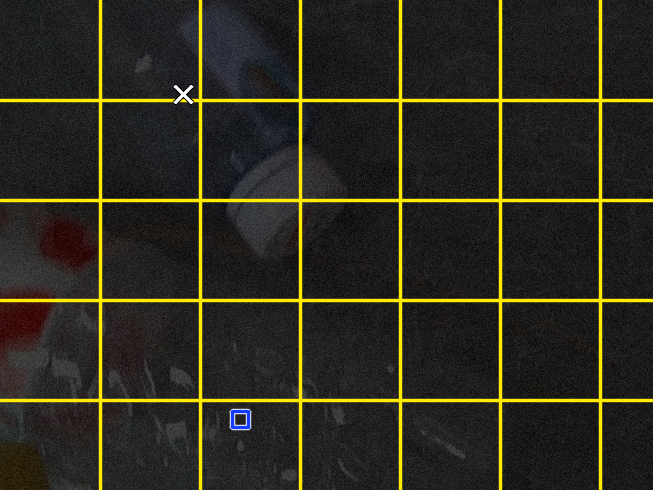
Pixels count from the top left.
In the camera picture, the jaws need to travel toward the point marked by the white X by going up.
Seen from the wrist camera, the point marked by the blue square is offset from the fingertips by 0.03 meters to the left.
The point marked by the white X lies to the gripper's left.
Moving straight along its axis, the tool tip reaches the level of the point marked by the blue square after 0.04 meters.
